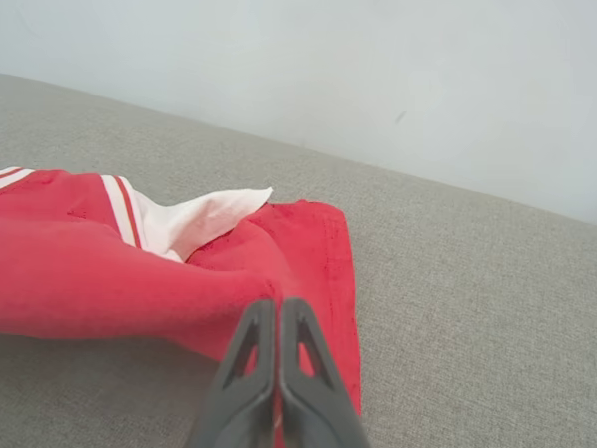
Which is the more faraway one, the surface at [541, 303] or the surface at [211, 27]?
surface at [211, 27]
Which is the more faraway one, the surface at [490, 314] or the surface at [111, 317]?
surface at [490, 314]
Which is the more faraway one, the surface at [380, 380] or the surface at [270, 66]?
surface at [270, 66]
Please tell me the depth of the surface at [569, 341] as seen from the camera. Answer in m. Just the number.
0.297
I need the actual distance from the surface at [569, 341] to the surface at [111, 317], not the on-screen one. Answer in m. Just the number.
0.270
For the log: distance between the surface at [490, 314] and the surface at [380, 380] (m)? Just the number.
0.095
